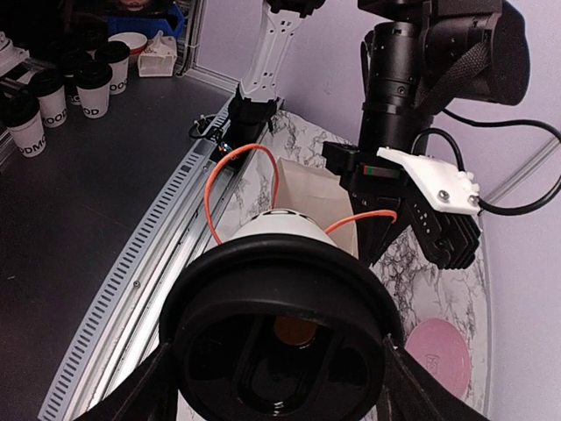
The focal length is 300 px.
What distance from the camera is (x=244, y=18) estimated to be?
2.176 ft

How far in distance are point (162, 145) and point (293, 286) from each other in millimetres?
605

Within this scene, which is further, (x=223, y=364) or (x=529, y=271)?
(x=529, y=271)

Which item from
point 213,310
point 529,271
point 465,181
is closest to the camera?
point 213,310

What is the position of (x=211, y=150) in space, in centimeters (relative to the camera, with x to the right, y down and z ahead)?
(-13.5, -12.7, 64.3)

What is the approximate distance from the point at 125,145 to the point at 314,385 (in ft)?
2.058

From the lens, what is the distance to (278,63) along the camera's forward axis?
0.478 meters

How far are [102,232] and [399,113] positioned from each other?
488 millimetres

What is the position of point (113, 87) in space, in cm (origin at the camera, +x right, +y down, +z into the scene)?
(-39.2, -29.7, 63.0)

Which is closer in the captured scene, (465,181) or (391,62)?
(465,181)

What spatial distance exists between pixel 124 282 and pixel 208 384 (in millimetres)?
421

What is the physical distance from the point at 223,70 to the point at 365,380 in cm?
85.3

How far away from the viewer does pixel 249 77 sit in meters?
0.510

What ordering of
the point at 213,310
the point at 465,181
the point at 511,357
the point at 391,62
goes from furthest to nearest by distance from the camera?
1. the point at 511,357
2. the point at 391,62
3. the point at 465,181
4. the point at 213,310

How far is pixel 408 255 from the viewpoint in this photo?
0.638m

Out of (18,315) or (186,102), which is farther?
(186,102)

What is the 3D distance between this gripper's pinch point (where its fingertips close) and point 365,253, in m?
0.180

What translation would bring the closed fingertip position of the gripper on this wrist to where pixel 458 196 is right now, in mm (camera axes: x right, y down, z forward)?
(105, -59, 59)

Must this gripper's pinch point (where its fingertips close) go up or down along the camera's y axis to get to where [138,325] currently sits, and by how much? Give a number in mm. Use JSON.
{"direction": "down", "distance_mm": 128}

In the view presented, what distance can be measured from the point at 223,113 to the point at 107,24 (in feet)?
1.631

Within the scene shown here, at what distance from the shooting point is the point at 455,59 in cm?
14.4

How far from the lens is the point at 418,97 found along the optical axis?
0.190 metres

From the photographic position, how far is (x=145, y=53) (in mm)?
669

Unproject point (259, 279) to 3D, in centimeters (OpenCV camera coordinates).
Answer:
(-0.4, 2.0, 8.4)

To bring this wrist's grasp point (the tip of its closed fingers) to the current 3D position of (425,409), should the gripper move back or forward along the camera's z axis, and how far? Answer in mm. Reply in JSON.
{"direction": "back", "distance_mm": 36}

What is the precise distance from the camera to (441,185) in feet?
0.514

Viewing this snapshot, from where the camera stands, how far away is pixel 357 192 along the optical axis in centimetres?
20.6
